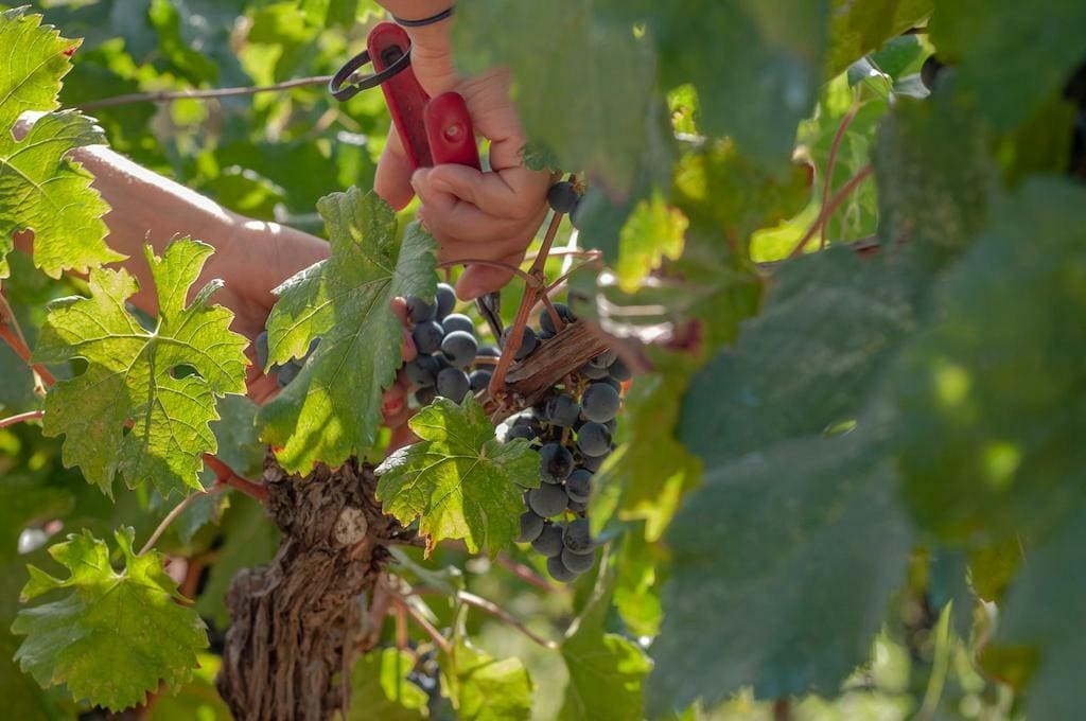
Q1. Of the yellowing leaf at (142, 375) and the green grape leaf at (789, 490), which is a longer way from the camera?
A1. The yellowing leaf.

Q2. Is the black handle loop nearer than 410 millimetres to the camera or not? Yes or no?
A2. No.

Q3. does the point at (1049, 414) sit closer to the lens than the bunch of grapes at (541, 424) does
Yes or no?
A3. Yes.

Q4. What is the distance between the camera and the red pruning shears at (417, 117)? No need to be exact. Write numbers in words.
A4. Eight hundred eighty millimetres.

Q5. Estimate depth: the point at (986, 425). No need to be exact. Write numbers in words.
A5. Five hundred six millimetres.

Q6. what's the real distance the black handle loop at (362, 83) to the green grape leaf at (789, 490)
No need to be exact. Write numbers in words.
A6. Three hundred ninety-four millimetres.

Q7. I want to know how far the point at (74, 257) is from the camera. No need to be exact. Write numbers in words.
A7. Eight hundred thirty-three millimetres.

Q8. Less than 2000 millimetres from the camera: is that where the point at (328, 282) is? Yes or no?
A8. Yes.

